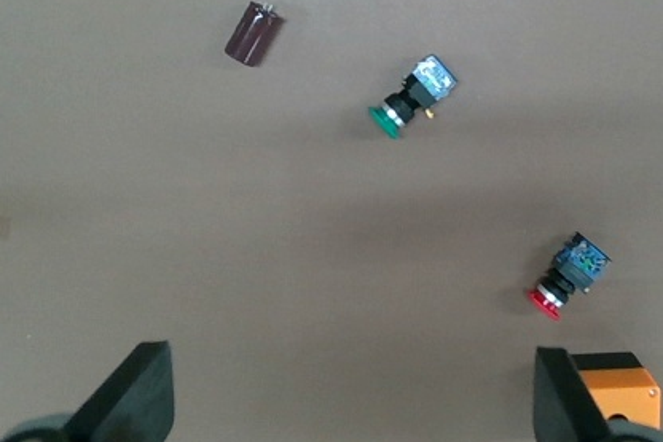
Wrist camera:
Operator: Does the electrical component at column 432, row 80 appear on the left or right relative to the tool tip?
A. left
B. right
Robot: B
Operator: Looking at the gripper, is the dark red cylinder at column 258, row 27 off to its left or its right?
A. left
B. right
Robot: A
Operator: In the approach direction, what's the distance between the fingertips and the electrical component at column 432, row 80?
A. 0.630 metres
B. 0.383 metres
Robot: B
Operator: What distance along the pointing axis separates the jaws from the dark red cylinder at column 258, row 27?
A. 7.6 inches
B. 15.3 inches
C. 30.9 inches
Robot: B
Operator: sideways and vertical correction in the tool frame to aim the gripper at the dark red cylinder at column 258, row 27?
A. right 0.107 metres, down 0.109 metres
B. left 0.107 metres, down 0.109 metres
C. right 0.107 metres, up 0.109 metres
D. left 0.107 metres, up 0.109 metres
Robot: D
